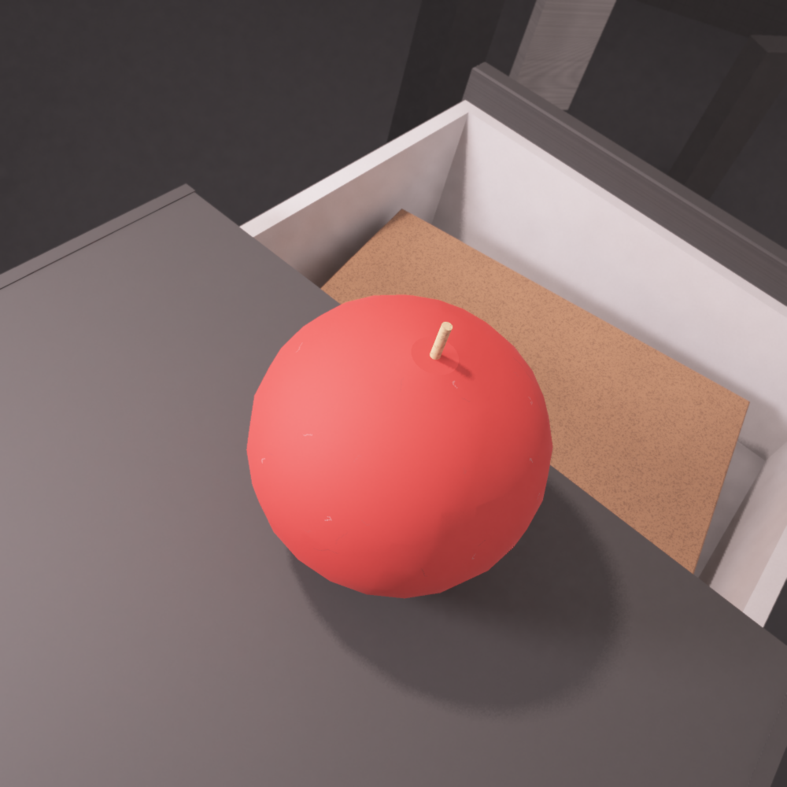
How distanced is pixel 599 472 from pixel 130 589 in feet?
0.70

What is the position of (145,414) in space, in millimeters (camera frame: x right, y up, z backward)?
(-76, -6, -240)

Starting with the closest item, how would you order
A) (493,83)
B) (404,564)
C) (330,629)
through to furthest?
(404,564)
(330,629)
(493,83)

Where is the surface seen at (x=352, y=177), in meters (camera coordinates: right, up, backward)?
(-0.019, 0.103, -0.376)

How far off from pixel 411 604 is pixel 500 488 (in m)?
0.06

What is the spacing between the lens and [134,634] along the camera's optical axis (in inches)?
7.89

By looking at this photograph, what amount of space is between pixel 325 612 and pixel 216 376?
86 millimetres

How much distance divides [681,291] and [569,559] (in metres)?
0.22

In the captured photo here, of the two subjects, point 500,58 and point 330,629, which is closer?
point 330,629

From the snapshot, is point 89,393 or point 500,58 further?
point 500,58

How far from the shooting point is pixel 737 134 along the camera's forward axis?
7.613ft

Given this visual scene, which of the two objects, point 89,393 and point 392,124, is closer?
point 89,393

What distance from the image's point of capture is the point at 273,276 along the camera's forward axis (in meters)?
0.29

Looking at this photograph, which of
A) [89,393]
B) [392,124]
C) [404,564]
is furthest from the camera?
[392,124]

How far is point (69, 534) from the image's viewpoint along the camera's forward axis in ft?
0.70

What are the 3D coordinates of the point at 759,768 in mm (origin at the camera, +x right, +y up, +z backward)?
(100, -102, -215)

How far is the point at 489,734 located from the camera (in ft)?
0.67

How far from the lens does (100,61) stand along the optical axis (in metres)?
2.26

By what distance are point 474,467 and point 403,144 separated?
0.27 meters

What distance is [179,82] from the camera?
2.28 m

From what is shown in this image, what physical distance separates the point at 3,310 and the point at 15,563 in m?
0.09

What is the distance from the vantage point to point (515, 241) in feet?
1.51

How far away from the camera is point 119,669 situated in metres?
0.20
